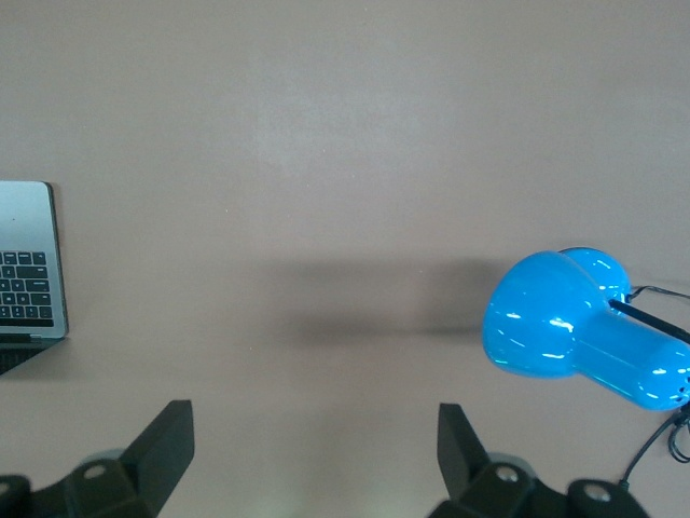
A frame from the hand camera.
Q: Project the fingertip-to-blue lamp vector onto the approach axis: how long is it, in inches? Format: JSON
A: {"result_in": 6.3}
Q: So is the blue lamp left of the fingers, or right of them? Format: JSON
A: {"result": "right"}
